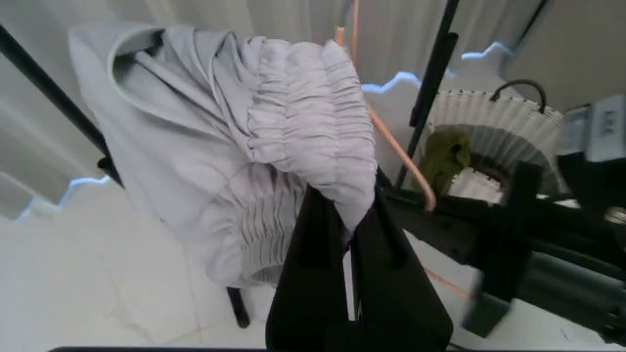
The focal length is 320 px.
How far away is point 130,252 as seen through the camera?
4.096 feet

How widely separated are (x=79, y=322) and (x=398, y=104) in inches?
63.78

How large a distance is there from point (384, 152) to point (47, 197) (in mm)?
1465

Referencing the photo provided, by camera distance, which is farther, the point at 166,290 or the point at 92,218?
the point at 92,218

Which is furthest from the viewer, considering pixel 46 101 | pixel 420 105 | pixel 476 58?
pixel 476 58

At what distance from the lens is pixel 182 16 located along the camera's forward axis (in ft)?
3.331

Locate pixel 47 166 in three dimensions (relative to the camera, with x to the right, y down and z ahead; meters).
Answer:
(-1.095, -0.042, 1.293)

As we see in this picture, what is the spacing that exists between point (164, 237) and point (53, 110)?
599 mm

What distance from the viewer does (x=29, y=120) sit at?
3.627 ft

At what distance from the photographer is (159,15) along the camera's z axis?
999 millimetres

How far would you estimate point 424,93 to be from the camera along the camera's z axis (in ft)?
2.703

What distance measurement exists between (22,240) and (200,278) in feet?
2.601

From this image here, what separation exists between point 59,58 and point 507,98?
4.558 feet

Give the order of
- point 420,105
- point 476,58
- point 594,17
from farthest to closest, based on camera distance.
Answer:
point 476,58
point 594,17
point 420,105

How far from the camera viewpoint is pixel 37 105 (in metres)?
1.072

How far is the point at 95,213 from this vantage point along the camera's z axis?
1.348 metres

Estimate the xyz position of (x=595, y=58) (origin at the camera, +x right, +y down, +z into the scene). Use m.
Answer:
(1.143, -0.480, 1.271)

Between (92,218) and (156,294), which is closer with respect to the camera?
(156,294)

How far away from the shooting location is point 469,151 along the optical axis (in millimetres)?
815

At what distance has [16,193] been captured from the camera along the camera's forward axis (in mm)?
1292

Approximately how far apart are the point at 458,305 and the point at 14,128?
166.3cm

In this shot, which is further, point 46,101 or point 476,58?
point 476,58

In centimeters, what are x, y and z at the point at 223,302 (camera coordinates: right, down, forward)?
(-31.8, 45.3, 113.4)
